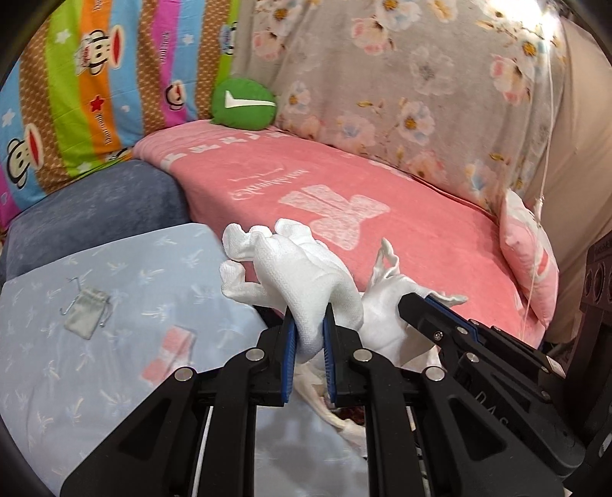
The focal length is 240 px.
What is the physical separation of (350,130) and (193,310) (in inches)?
37.13

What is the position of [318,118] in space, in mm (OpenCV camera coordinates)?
(32, -624, 995)

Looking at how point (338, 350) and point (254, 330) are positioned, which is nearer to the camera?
point (338, 350)

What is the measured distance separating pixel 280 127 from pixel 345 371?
1.276 m

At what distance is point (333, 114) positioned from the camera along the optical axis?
3.073ft

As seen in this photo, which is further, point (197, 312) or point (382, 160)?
point (382, 160)

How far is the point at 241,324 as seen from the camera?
332 mm

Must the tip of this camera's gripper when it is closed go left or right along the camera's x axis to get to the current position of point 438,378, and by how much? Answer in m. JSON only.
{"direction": "right", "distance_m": 0.041}

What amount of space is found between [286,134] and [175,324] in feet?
3.468

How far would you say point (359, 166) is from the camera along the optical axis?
84.0 centimetres

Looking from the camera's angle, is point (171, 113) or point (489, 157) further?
point (171, 113)

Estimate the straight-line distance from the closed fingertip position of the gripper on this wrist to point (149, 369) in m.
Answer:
0.273

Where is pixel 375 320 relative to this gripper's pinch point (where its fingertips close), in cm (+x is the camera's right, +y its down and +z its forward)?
(4.3, 1.2, 1.7)

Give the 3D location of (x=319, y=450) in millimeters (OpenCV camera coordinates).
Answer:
(10, 242, 207)

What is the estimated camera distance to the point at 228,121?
1009 mm

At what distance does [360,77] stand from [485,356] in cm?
102.3

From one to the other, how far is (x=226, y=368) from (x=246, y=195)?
1.676ft

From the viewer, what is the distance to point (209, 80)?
86.3 cm

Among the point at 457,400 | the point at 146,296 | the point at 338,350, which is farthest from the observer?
the point at 146,296

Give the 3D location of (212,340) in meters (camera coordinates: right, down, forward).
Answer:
(-0.142, 0.130, 0.298)

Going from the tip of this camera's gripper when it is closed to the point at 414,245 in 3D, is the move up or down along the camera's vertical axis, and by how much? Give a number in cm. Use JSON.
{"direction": "up", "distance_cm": 4.6}

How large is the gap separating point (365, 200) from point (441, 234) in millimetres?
233

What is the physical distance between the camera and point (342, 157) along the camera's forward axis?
90.5 cm

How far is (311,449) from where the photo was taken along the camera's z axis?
0.680ft

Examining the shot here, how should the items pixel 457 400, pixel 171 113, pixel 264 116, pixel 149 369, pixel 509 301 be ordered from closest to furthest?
pixel 457 400 → pixel 149 369 → pixel 509 301 → pixel 171 113 → pixel 264 116

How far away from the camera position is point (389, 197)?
2.240ft

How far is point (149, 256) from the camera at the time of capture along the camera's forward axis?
383 mm
